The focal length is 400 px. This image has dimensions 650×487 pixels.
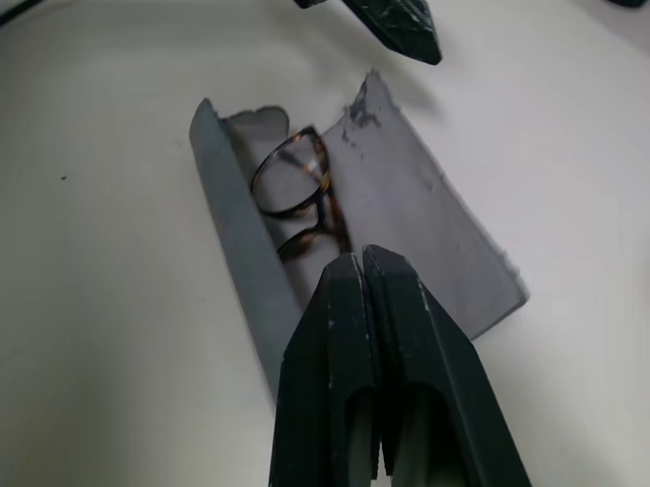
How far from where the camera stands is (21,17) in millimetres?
258

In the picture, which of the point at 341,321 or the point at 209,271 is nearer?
the point at 341,321

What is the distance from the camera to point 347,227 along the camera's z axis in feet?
0.704

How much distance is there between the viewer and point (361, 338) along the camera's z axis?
64mm

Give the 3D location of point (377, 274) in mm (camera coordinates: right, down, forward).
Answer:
(11, 6, 77)

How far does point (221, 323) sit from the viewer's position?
6.78 inches

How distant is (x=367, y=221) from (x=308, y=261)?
0.042 meters

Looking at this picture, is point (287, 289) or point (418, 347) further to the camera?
point (287, 289)

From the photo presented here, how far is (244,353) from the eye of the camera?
166 mm

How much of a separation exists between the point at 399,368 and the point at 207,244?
15.1cm

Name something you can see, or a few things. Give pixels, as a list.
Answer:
- glasses (300, 198)

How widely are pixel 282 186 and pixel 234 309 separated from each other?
7.8 cm

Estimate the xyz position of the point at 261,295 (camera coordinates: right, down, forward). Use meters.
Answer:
(-0.024, 0.020, 0.156)

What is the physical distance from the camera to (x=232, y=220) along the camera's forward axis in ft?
0.575

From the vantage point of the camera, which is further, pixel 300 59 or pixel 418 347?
pixel 300 59

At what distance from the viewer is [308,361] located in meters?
0.063

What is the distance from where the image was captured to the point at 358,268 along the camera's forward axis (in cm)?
8.2

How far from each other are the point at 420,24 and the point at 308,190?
108 mm
